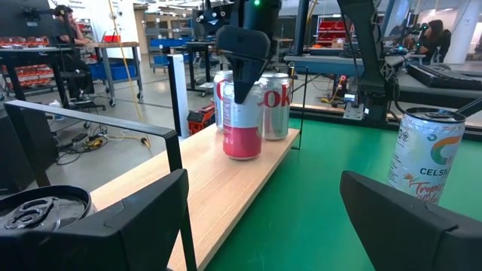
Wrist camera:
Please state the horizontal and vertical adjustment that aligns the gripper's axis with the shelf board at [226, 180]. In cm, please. Move the gripper 3.5 centimetres to the left and 12.5 centimetres down.
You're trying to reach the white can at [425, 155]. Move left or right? Right, that's it.
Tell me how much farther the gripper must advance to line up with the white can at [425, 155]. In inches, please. Still 5.3 inches.
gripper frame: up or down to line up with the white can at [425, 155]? In the gripper's own frame, the vertical direction toward the white can at [425, 155] is down.
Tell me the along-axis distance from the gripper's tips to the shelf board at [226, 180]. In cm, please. The shelf board at [226, 180] is 21.6 centimetres ahead.
